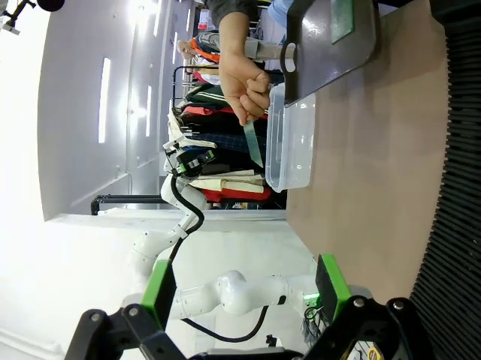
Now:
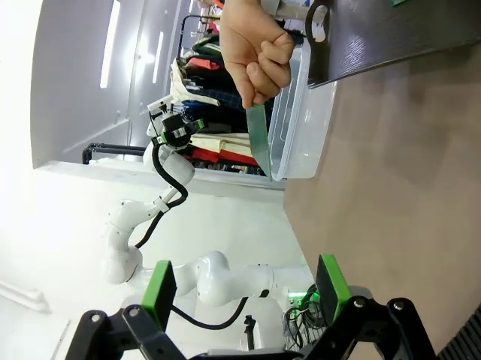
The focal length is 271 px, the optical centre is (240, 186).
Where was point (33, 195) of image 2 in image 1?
[46, 247]
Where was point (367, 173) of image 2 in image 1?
[347, 166]
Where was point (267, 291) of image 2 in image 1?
[284, 297]
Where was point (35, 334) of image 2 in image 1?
out of view
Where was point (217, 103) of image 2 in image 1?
[214, 146]
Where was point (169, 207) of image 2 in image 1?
[187, 233]
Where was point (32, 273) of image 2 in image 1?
[48, 324]
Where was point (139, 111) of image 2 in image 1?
[137, 164]
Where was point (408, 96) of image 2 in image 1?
[364, 102]
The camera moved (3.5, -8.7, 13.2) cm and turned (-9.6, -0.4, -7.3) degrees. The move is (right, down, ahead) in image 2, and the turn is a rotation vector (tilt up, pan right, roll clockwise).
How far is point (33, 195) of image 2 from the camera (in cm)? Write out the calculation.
Match in image 1: (46, 247)
Lens distortion: too large to triangulate
Estimated depth ≈ 183.8 cm
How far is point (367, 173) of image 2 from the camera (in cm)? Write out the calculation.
Match in image 1: (347, 166)
Lens distortion: too large to triangulate
Estimated depth ≈ 43.0 cm
